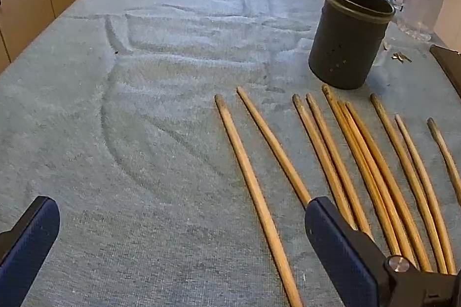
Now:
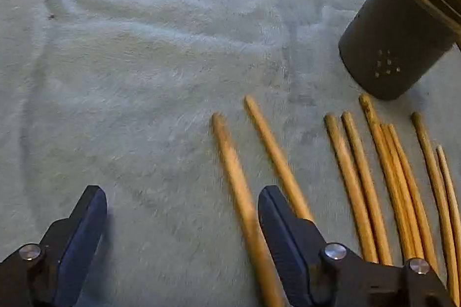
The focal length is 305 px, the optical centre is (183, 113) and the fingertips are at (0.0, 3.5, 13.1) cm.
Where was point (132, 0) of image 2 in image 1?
[166, 43]
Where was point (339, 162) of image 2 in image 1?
[302, 121]
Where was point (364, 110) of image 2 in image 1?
[324, 93]
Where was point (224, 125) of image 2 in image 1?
[222, 101]
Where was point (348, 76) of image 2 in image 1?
[314, 77]
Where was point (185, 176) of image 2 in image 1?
[198, 125]
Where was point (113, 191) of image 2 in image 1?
[156, 131]
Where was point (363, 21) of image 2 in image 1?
[317, 39]
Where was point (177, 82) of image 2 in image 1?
[195, 82]
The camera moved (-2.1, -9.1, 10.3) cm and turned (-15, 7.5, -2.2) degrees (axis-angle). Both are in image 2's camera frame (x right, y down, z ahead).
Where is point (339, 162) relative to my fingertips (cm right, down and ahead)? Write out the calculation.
In image 1: (302, 121)
Lens distortion: large, but it has little effect on this depth
Corrected for the turn = (302, 121) rotated by (15, -7.5, 2.2) degrees = (261, 45)
Shift in y = 45 - 162 = -117 px
Pixels from centre = 45 - 113 = -68 px
Depth = (focal length * move down - pixels from centre * move ahead) / shift = (305 * (-9.1) - (-68) * 10.3) / (-117) = (-2775.5 - (-700.4)) / (-117) = -2075.1 / (-117) = 17.7 cm
Right of the camera ≈ 10.1 cm
Down from the camera ≈ 3.2 cm
From the fingertips = (right, down, depth) - fingertips = (10.1, 3.2, 17.7) - (0.0, 3.5, 13.1) = (10.1, -0.3, 4.6) cm
Between the fingers? no
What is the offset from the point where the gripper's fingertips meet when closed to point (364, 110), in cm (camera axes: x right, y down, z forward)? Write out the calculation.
In image 1: (324, 93)
Lens distortion: large, but it has little effect on this depth
Corrected for the turn = (324, 93) rotated by (15, -7.5, 2.2) degrees = (286, 17)
Shift in y = 17 - 110 = -93 px
Pixels from centre = 17 - 113 = -96 px
Depth = (focal length * move down - pixels from centre * move ahead) / shift = (305 * (-9.1) - (-96) * 10.3) / (-93) = (-2775.5 - (-988.8)) / (-93) = -1786.7 / (-93) = 19.2 cm
Right of the camera ≈ 13.1 cm
Down from the camera ≈ -0.2 cm
From the fingertips = (right, down, depth) - fingertips = (13.1, -0.2, 19.2) - (0.0, 3.5, 13.1) = (13.1, -3.7, 6.1) cm
Between the fingers? no
